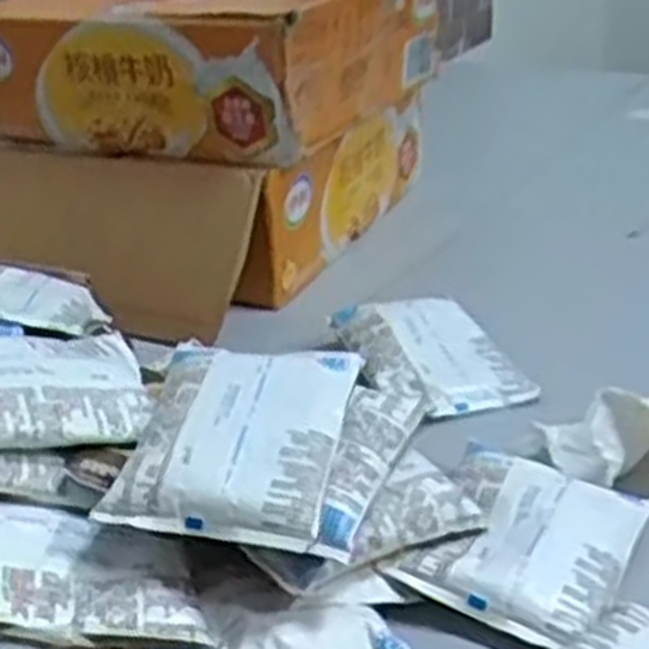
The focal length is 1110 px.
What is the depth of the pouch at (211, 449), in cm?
51.4
